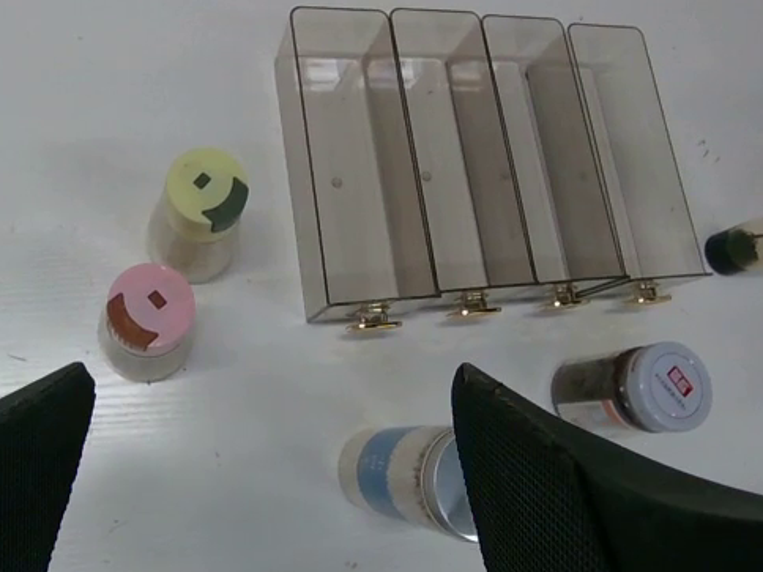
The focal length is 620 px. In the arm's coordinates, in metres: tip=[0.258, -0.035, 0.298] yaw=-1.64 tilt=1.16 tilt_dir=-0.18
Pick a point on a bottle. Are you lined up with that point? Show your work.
Bottle: pixel (651, 390)
Going straight down, the gripper lands at: (178, 434)
Error right in the image ≈ 0.303 m
Error up in the image ≈ 0.029 m
Image right, in the arm's axes = (cos(yaw), sin(yaw)) = (cos(-1.64), sin(-1.64)) = (-0.069, -0.998)
Image up, in the arm's axes = (-sin(yaw), cos(yaw)) = (0.998, -0.069)
Move = error right × image right + error up × image up = 0.303 × (-0.069, -0.998) + 0.029 × (0.998, -0.069) = (0.008, -0.304) m
New position = tip + move = (0.258, -0.035) + (0.008, -0.304) = (0.266, -0.339) m
Distance to move = √(0.008² + (-0.304)²) = 0.304 m
Lined up (within 0.02 m)? 0.304 ≥ 0.02, so no
